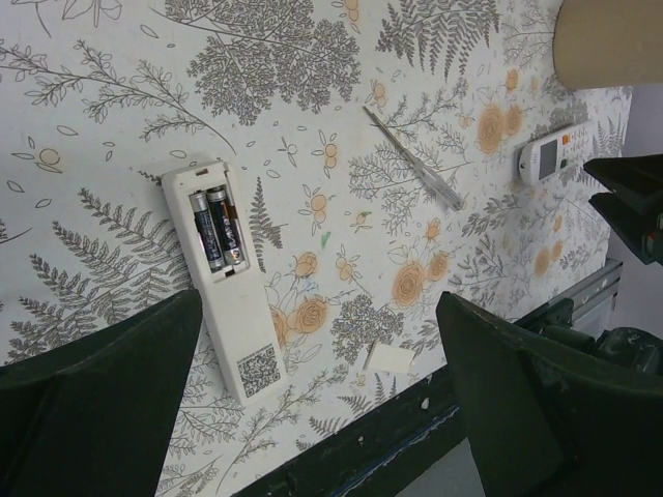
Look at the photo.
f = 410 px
### The arm sets a ruler down so it separates the QR label @ (259, 368) from the white remote control @ (565, 149). Which side of the ruler is the QR label @ (259, 368) on in the image, right or left?
Left.

### In a left-right flipped copy of this picture, which side would the QR label @ (259, 368) be on relative to the white remote control @ (565, 149), left or right?
Right.

### In a camera coordinate system whose z axis points into the scene, would the white remote control @ (565, 149) sit at a lower z than the QR label @ (259, 368)?
No.

### If a depth image from this camera shows near things brighter, would the QR label @ (259, 368) appear darker than the white remote control @ (565, 149)?
No.

